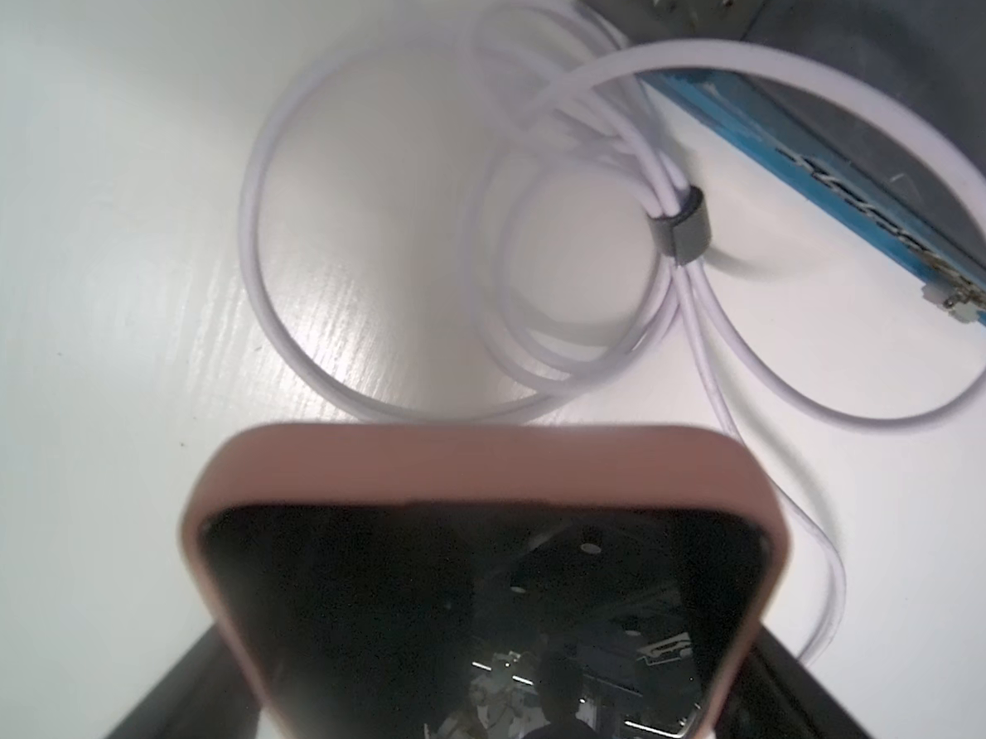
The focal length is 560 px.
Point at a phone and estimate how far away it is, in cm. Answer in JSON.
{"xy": [503, 666], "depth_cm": 8.3}
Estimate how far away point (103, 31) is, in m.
0.124
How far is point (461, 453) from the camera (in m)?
0.063
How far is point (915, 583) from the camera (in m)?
0.249
